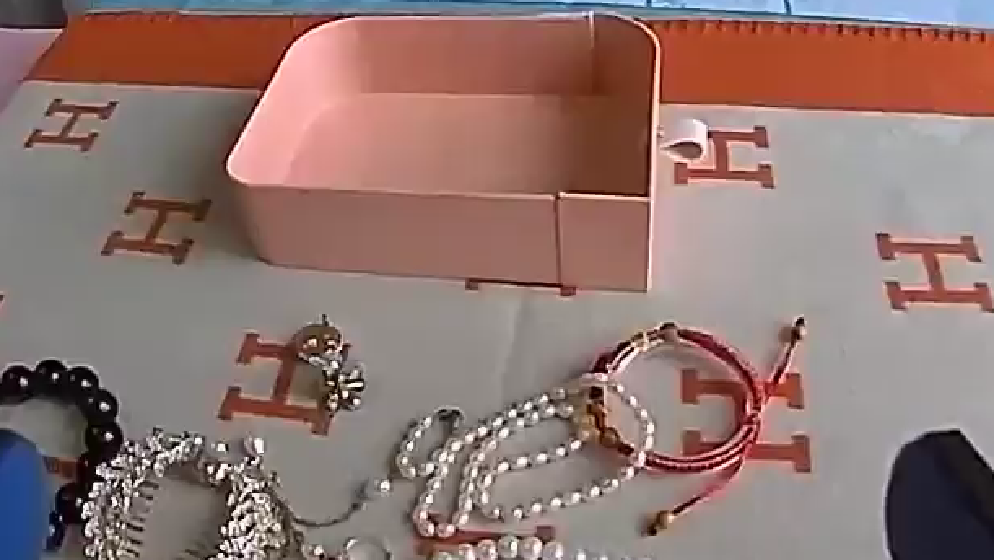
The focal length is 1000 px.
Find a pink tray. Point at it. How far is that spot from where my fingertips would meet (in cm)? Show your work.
Where the fingertips would meet: at (477, 421), depth ≈ 12.9 cm
Pink tray: at (405, 145), depth ≈ 47.7 cm
Ahead = object depth − fingertip depth = 47.7 − 12.9 = 34.8 cm
Right of the fingertips ≈ -3.1 cm
Down from the fingertips ≈ -3.7 cm
Distance = √(ahead² + right² + down²) = √(34.8² + (-3.1)² + (-3.7)²) = 35.1 cm
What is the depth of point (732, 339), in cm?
36.8
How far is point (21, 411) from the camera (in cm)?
37.0
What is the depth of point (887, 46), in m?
0.51
